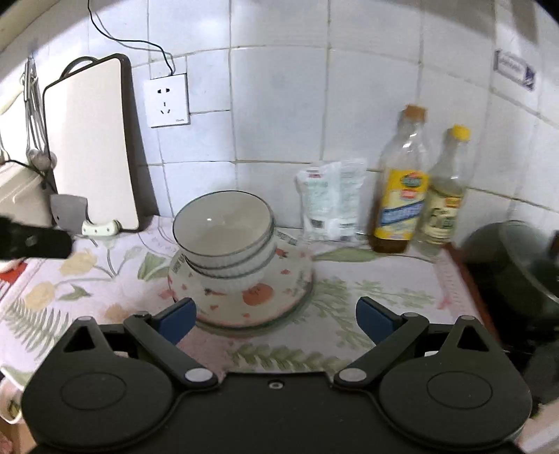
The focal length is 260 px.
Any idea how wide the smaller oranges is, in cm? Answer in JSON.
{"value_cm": null}
